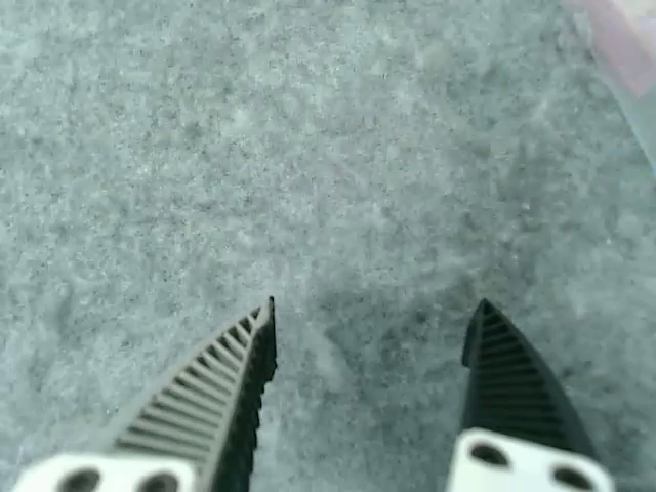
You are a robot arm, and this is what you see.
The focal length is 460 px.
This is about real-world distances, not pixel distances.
The vector from the spot at pixel (x=390, y=112) to the spot at pixel (x=460, y=204) has a length of 38 millimetres.
Straight-line distance, the spot at pixel (x=276, y=411) to the spot at pixel (x=462, y=470): 79 millimetres.
The 3D distance between the spot at pixel (x=628, y=133) and the spot at pixel (x=427, y=15) comes to 74 millimetres.
Between the spot at pixel (x=427, y=15) and the spot at pixel (x=166, y=437), the one more in the foreground is the spot at pixel (x=166, y=437).
Checking the spot at pixel (x=628, y=133) against the spot at pixel (x=462, y=470), the farther from the camera turns out to be the spot at pixel (x=628, y=133).
The distance between the lens and the spot at pixel (x=460, y=204) is 143 millimetres.
